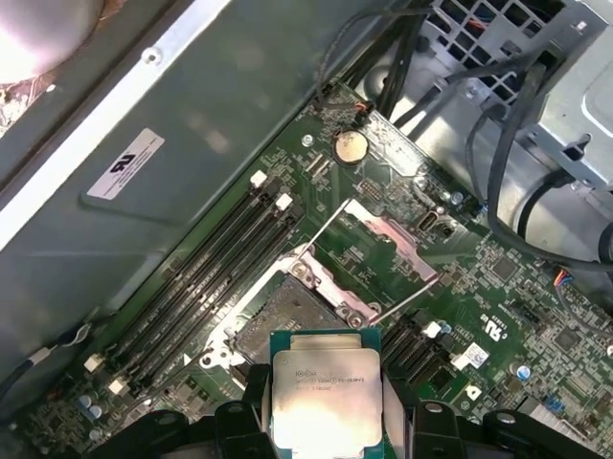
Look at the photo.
Checking the spot at pixel (544, 319) against the cpu at (325, 393), the farther from the camera turns out to be the spot at pixel (544, 319).
The spot at pixel (467, 54) has a depth from the camera of 9.3 inches.
The spot at pixel (586, 235) appears at a camera distance of 9.9 inches.
In this image, the depth of the spot at pixel (544, 383) is roughly 9.2 inches.
The distance from the camera to the spot at pixel (329, 257) is 9.4 inches.
The distance from the camera to the spot at pixel (272, 294) comes out to 9.3 inches.
The distance from the cpu at (325, 393) to the spot at pixel (544, 319) is 6.6 inches.
The estimated depth of the spot at pixel (438, 324) from the camera is 9.2 inches.
